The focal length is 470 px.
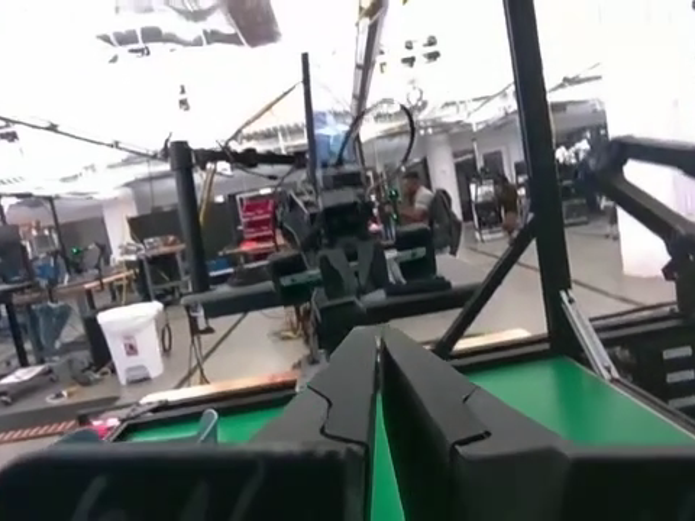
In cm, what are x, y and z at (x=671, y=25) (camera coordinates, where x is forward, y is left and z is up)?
(360.8, -245.3, 178.6)

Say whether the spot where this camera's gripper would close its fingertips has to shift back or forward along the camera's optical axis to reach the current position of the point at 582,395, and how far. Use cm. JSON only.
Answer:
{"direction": "forward", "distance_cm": 50.7}

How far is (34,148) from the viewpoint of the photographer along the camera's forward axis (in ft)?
16.155

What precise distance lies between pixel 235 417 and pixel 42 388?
13.233 ft

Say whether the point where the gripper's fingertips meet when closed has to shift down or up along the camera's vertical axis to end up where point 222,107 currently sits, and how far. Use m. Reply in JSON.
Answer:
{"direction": "up", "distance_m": 1.597}

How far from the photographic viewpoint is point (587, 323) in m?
0.714

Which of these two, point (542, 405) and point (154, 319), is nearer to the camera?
point (542, 405)

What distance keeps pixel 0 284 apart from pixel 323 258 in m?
4.300

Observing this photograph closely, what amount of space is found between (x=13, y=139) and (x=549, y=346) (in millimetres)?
5807

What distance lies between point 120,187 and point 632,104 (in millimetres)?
5182

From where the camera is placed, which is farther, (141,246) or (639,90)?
(141,246)

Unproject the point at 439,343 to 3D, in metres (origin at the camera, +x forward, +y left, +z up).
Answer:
(0.763, -0.148, -0.135)

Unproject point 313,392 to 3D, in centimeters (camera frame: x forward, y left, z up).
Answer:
(7.2, 0.5, -2.0)

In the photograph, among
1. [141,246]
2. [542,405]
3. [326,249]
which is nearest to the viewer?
[326,249]

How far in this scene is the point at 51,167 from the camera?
506.6cm

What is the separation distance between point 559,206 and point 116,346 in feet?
11.978

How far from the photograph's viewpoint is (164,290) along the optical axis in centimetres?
548.4

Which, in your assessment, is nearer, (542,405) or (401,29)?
(542,405)

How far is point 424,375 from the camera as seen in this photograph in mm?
80

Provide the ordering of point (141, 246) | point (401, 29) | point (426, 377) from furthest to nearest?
point (141, 246)
point (401, 29)
point (426, 377)

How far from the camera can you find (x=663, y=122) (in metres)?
3.760

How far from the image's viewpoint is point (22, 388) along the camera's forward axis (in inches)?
149.89

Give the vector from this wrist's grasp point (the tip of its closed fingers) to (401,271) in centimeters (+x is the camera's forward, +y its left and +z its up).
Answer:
(44.2, -5.6, 0.7)

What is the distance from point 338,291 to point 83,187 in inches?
220.83

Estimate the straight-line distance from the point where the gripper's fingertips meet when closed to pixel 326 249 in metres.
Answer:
0.411

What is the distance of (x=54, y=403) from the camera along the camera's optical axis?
11.374 ft

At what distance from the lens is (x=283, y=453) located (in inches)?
1.35
